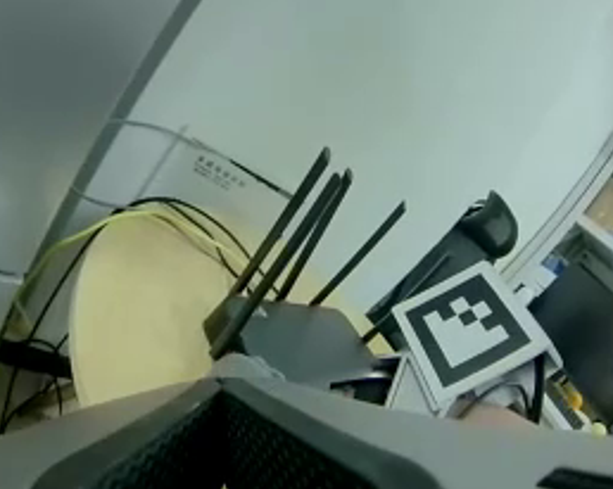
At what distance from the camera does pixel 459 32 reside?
66.6 cm

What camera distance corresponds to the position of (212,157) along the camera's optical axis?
609 mm

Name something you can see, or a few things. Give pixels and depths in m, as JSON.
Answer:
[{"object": "table", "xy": [134, 309], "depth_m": 0.317}]

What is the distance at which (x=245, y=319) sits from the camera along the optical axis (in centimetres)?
31.4

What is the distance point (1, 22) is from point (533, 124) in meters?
1.202

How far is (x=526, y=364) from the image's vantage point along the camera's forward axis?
17.9cm

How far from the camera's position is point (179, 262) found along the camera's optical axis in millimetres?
429

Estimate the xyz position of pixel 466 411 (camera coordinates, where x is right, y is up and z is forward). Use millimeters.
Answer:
(83, -85, 177)

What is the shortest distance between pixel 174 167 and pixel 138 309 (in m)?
0.343

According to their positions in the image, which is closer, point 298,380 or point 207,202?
point 298,380

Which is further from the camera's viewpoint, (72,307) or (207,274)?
(207,274)

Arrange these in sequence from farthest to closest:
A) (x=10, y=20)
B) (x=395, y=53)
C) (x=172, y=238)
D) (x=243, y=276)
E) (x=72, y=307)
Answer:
(x=395, y=53)
(x=172, y=238)
(x=243, y=276)
(x=72, y=307)
(x=10, y=20)

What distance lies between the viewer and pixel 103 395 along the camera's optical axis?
0.232 metres

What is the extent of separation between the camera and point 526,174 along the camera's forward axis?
4.551 ft

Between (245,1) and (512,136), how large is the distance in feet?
2.703

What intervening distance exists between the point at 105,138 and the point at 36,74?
0.381 meters

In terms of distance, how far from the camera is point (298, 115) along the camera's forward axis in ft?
2.080

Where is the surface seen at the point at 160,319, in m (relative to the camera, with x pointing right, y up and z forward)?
(-0.142, -0.078, 0.334)
